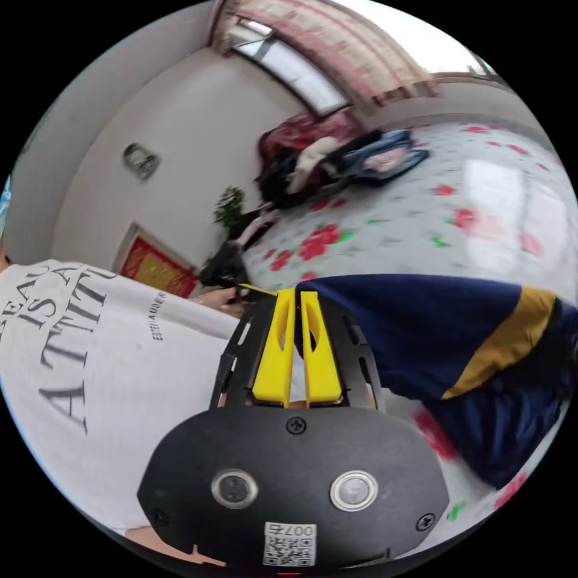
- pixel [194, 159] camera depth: 1313 mm.
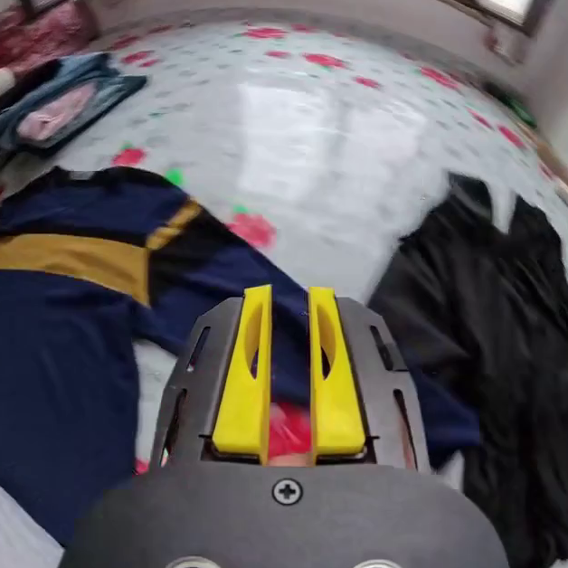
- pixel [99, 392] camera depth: 255 mm.
